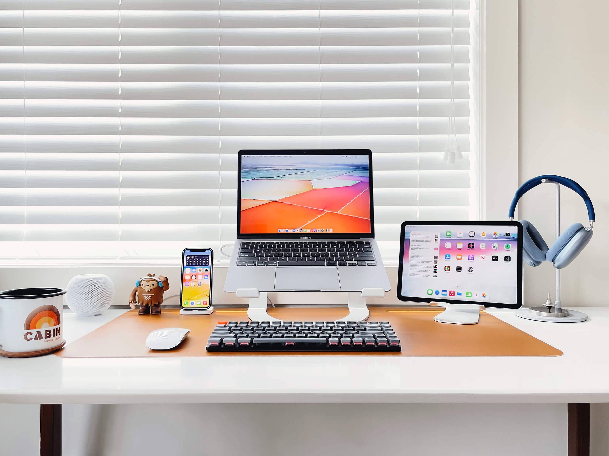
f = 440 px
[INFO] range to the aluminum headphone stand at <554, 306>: 87.2 centimetres
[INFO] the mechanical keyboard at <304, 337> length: 28.0 centimetres
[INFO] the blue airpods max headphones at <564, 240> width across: 17.8 centimetres
